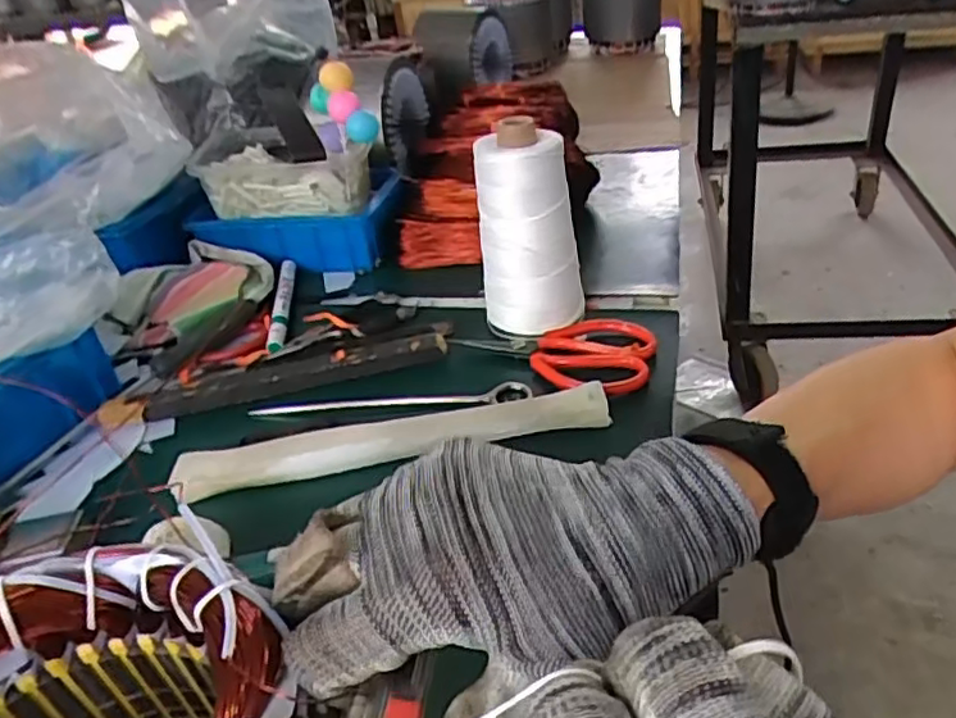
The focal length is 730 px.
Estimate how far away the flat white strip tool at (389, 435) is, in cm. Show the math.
Edge pixels: (168, 480), (607, 405)
Real size across the line of sight: about 31.2 cm
Apparent size = sqrt((607 - 168)^2 + (480 - 405)^2) = 445 px
Distance = focal length * real size / apparent size = 730 * 31.2 / 445 = 51.2 cm
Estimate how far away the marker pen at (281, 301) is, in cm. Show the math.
Edge pixels: (290, 260), (274, 353)
Real size across the line of sight: about 8.8 cm
Apparent size = sqrt((290 - 274)^2 + (353 - 260)^2) = 94 px
Distance = focal length * real size / apparent size = 730 * 8.8 / 94 = 68.3 cm
